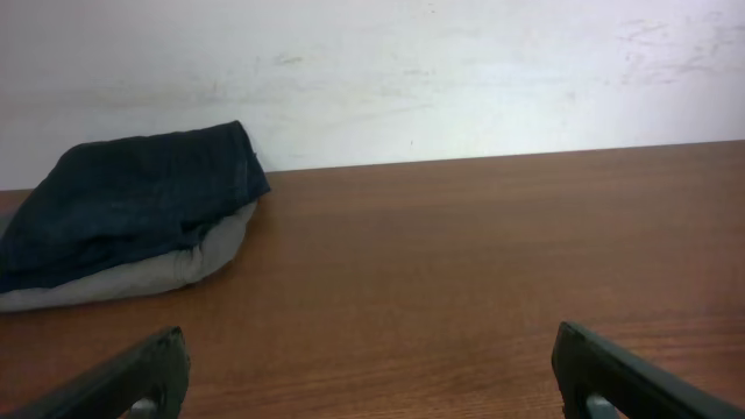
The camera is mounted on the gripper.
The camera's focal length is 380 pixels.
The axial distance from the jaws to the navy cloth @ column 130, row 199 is 31 cm.
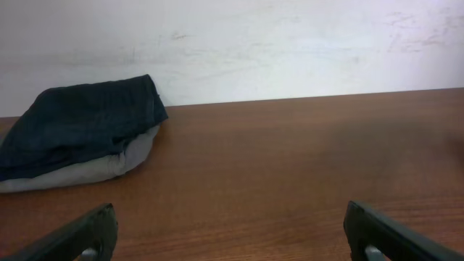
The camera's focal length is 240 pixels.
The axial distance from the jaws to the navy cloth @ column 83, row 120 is 32 cm.
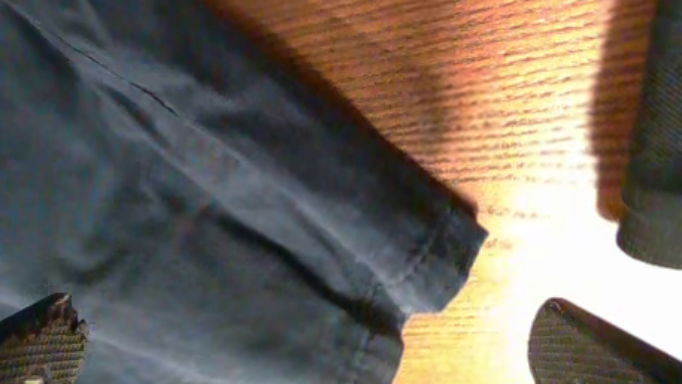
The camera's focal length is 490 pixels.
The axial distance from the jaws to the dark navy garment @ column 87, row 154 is 6 cm.
